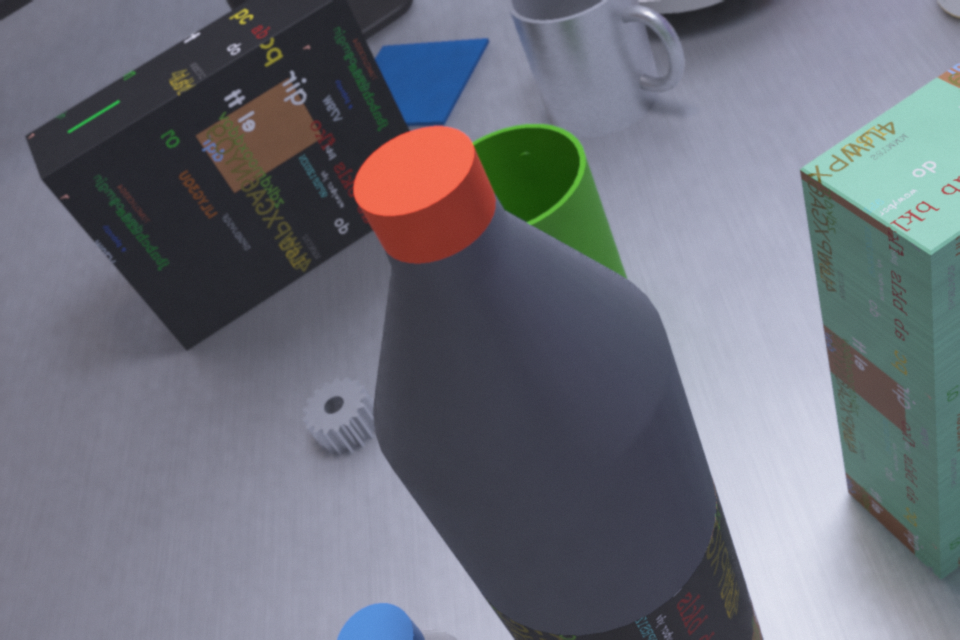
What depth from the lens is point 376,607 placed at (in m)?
0.374

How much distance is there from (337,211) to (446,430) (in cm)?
47.3

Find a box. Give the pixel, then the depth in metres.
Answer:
(226, 159), 0.656 metres

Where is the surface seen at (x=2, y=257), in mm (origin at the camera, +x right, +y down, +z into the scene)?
(-409, -54, 886)

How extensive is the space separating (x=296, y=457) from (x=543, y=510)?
0.378 m

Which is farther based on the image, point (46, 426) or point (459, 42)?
point (459, 42)

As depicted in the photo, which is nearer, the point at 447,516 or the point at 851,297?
the point at 447,516

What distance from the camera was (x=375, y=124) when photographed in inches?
27.29

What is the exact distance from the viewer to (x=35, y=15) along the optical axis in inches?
47.94

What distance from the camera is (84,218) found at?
0.633m

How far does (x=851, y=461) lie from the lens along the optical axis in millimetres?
462

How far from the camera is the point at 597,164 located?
0.706 meters

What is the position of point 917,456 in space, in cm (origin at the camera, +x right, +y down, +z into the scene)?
(16.7, 5.2, 39.6)

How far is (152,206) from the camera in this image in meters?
0.650

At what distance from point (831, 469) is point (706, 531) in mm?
205

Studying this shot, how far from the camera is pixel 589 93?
2.291 ft

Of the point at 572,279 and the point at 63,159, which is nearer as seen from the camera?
the point at 572,279

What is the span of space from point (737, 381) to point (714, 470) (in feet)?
0.184

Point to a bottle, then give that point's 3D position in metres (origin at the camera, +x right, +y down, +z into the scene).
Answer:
(541,416), at (0.015, 0.024, 0.258)
